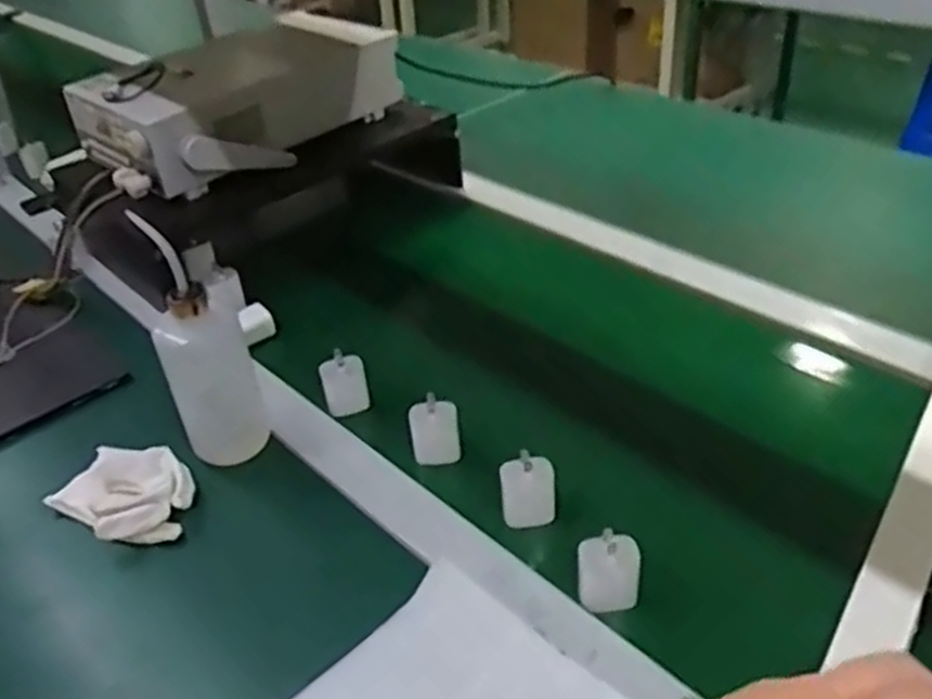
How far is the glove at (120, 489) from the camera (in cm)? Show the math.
Endpoints: (43, 498), (194, 500)
True size ≈ 12.9 cm
Size in the image = sqrt((194 - 43)^2 + (500 - 498)^2) = 151 px
Focal length ≈ 850 px
Distance from the camera = focal length * true size / size in the image = 850 * 12.9 / 151 = 72.6 cm
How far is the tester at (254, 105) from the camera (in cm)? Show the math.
Endpoints: (85, 150), (396, 49)
True size ≈ 39.6 cm
Size in the image = sqrt((396 - 85)^2 + (150 - 49)^2) = 327 px
Distance from the camera = focal length * true size / size in the image = 850 * 39.6 / 327 = 102.9 cm
